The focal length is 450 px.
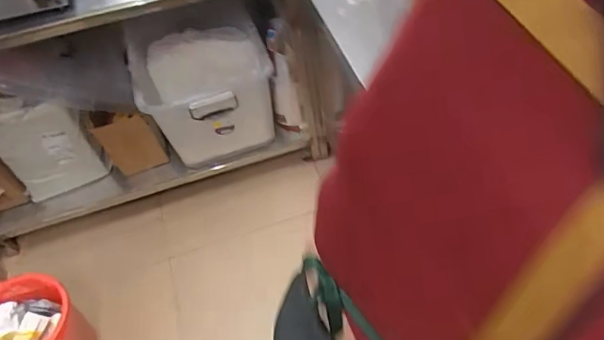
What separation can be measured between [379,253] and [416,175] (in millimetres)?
116

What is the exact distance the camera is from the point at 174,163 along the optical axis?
65.42 inches

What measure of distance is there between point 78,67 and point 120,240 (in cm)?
64.2

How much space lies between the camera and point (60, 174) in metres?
1.604

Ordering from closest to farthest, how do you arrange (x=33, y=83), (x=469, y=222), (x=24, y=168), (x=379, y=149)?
(x=379, y=149) → (x=469, y=222) → (x=33, y=83) → (x=24, y=168)

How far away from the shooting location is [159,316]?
1620 millimetres

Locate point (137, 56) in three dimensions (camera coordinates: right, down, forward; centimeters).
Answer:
(-60.3, -42.2, 174.8)

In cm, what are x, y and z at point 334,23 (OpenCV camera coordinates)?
(8.3, -36.4, 112.6)

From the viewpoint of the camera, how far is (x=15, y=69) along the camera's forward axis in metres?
1.361

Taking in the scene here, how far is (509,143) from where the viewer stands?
43.1 cm

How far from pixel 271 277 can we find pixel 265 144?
1.536 feet

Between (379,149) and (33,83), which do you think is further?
(33,83)

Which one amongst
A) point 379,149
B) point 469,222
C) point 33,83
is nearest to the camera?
point 379,149

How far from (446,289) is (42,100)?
1372mm

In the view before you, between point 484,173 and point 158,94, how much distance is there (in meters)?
1.593

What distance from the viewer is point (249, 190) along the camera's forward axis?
1.628 m

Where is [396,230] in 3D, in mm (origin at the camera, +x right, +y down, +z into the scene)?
(110, 70, 513)

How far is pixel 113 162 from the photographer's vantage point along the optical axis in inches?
64.77

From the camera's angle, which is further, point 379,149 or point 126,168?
point 126,168

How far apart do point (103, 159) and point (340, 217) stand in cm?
132.4

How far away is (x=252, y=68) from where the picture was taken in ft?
5.450

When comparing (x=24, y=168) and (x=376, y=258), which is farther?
(x=24, y=168)

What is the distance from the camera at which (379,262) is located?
0.535 m
